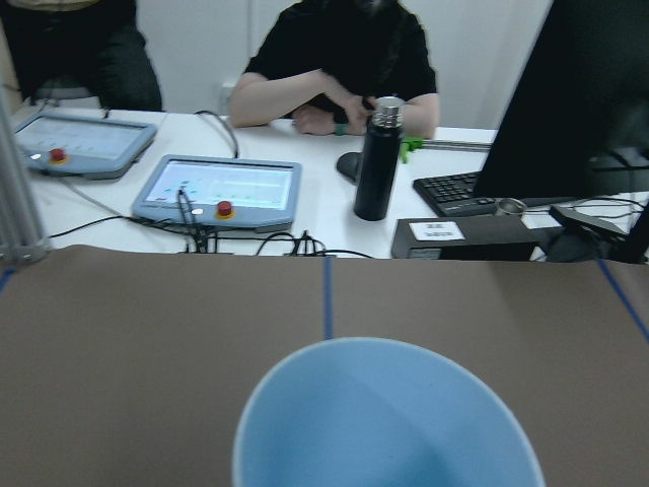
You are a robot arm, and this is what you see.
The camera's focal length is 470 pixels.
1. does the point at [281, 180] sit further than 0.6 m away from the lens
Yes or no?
Yes.
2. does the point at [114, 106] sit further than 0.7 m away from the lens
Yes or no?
Yes.
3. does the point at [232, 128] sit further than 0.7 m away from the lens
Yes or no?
Yes.
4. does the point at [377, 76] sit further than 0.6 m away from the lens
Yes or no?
Yes.
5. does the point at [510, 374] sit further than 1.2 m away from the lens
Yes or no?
No.
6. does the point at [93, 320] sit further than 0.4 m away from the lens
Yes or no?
Yes.
